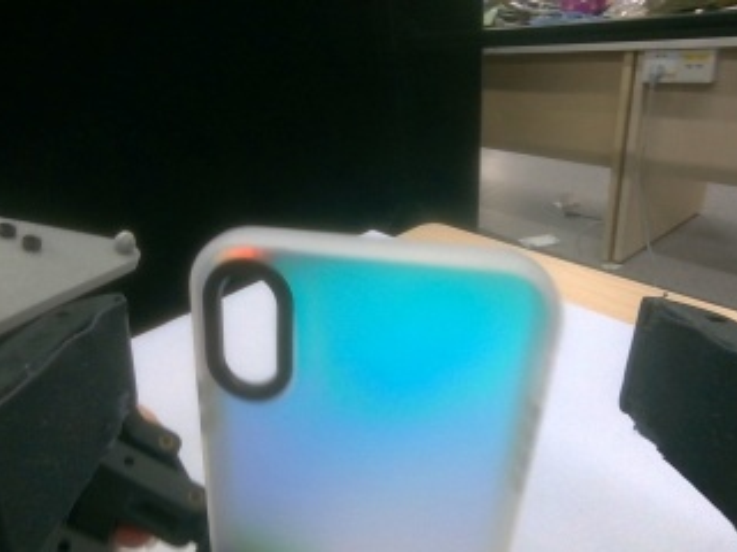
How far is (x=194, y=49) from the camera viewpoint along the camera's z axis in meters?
1.109

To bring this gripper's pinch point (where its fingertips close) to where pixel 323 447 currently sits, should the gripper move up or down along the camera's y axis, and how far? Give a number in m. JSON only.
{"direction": "down", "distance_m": 0.032}

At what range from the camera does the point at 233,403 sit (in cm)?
10.9

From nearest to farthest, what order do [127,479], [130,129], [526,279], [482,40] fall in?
[526,279] → [127,479] → [130,129] → [482,40]

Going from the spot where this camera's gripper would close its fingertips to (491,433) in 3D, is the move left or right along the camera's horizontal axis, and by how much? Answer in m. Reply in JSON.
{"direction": "right", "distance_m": 0.026}

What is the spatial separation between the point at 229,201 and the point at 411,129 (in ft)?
1.989

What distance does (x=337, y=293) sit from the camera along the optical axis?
99mm

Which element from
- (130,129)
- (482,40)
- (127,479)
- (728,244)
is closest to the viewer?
(127,479)

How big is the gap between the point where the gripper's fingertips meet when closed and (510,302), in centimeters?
3.1

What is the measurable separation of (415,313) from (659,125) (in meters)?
1.671

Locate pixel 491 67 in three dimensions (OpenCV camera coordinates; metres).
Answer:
(0.430, -0.735, 1.801)

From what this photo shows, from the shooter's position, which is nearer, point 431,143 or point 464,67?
point 464,67

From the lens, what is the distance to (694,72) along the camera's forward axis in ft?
4.465

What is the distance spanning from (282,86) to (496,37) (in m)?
0.547

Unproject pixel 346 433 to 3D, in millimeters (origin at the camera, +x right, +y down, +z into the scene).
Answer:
(-5, 35, 111)

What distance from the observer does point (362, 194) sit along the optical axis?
1.590 metres

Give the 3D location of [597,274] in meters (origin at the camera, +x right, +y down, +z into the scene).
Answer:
(0.226, -0.001, 0.515)

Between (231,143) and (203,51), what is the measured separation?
215 millimetres

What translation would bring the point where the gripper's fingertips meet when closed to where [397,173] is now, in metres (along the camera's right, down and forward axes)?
(0.089, -0.335, 1.507)

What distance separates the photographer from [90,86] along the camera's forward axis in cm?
93.9

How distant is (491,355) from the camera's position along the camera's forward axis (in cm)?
10.1

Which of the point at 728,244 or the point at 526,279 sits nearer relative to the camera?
the point at 526,279

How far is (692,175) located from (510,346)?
5.493 ft

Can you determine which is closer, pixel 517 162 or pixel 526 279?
pixel 526 279

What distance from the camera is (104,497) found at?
5.78 inches

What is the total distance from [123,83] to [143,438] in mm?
1041

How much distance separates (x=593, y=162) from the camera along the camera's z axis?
1.678 metres
